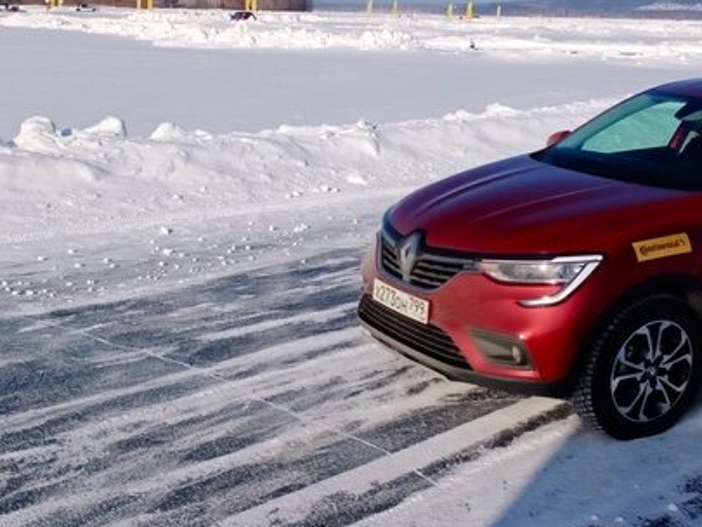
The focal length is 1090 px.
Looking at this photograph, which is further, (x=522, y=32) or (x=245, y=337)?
(x=522, y=32)

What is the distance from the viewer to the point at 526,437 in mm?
5164

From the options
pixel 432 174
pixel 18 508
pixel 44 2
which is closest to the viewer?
pixel 18 508

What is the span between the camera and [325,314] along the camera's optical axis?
7.09 m

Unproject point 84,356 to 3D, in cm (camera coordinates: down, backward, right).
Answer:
(53, -622, -151)

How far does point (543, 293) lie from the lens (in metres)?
4.91

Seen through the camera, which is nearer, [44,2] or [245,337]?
[245,337]

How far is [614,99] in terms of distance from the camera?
69.6ft

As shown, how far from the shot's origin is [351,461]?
4.86m

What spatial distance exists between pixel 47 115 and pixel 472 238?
13.0 metres

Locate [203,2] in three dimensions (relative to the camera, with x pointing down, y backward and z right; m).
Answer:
(-18.96, -80.22, -10.68)

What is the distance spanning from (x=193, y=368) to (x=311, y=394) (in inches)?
30.1

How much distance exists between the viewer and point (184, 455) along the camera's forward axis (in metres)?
4.91

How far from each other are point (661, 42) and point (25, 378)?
43416 millimetres

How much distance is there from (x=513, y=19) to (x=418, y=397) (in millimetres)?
68149

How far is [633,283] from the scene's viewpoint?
16.4 ft

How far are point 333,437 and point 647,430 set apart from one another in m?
1.52

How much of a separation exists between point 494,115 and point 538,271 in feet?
39.5

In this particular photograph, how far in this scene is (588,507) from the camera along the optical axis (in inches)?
175

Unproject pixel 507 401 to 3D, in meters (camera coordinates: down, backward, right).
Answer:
(0.72, -5.64, 0.82)

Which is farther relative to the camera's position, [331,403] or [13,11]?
[13,11]

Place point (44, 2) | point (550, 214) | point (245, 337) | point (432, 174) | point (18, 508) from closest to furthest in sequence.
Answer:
point (18, 508) → point (550, 214) → point (245, 337) → point (432, 174) → point (44, 2)

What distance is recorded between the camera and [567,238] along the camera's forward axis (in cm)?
499
